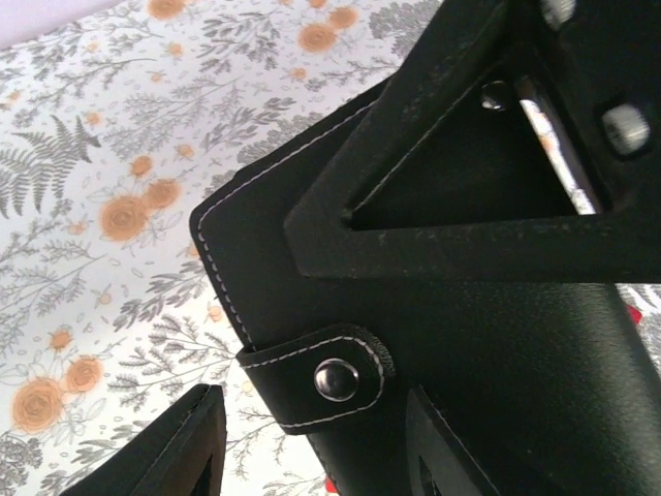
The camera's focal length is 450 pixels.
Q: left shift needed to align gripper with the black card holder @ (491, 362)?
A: Nope
